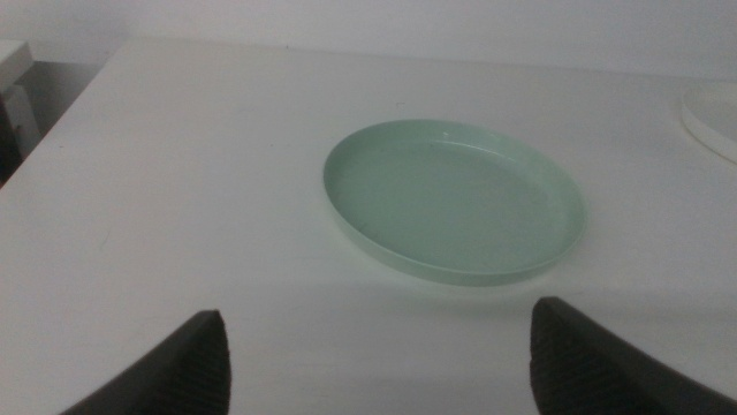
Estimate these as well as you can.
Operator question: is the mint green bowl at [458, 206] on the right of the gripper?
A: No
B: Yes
B
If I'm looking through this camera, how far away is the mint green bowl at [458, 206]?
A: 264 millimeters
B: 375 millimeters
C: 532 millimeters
B
